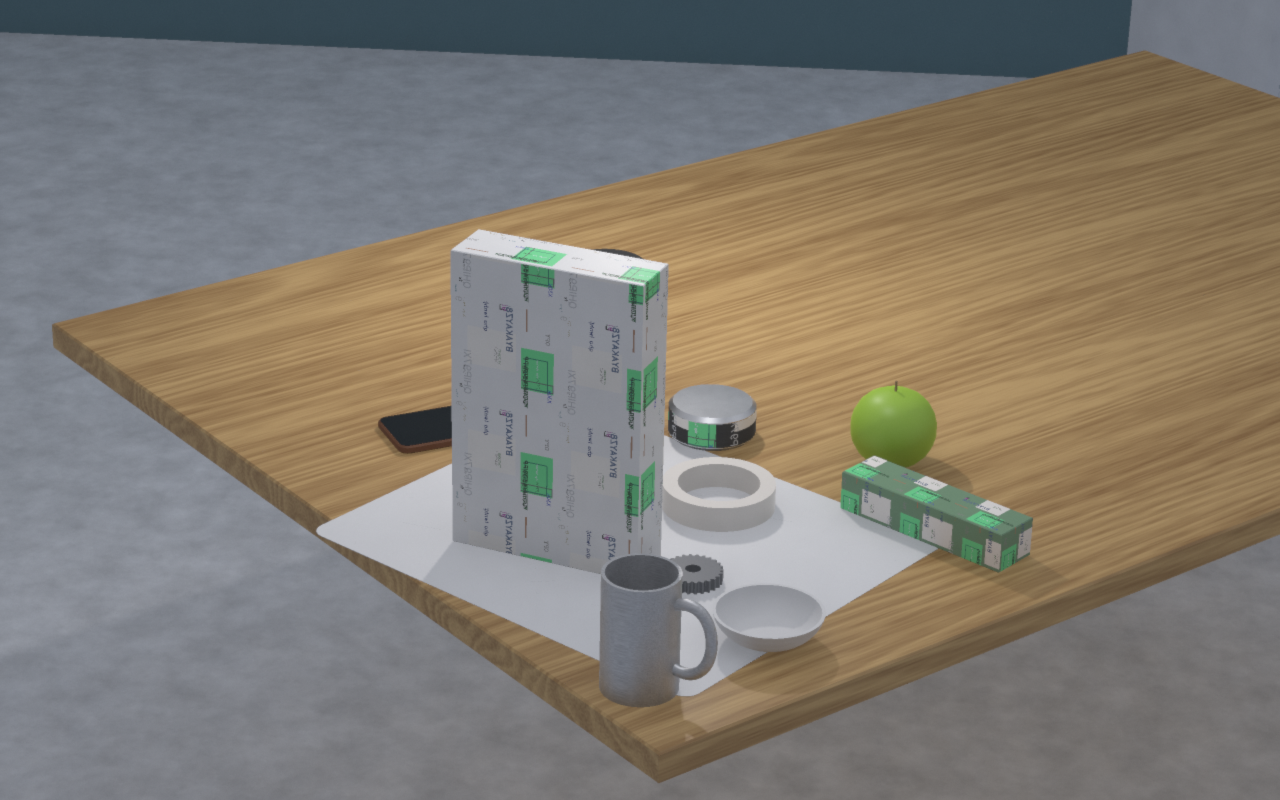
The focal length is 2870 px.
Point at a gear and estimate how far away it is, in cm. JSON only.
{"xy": [699, 573], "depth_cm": 249.9}
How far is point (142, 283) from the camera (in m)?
4.68
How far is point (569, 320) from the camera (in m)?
2.43
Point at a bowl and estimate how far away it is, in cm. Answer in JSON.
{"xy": [768, 616], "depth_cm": 244.4}
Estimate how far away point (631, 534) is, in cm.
248.7
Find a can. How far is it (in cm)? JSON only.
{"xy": [712, 417], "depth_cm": 273.2}
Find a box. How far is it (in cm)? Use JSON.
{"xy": [557, 400], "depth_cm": 246.5}
